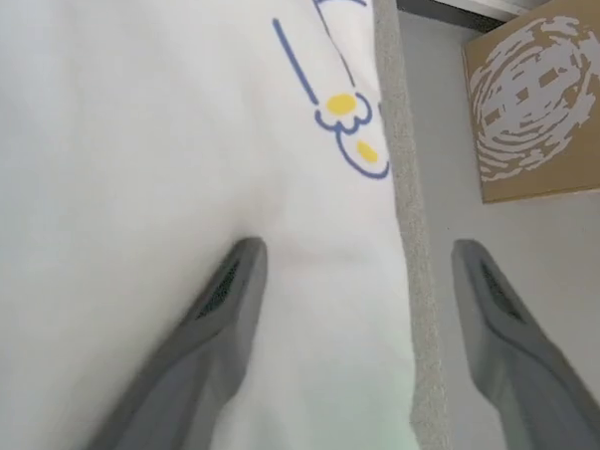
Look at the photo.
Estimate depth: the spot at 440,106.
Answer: 644 millimeters
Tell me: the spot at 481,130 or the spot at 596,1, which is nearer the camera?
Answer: the spot at 596,1
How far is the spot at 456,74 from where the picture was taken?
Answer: 667 millimeters
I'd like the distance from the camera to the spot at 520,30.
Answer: 597 millimeters
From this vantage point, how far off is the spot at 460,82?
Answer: 669 millimeters
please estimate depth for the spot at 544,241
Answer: 707 millimeters
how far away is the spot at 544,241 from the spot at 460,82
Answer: 272 millimeters
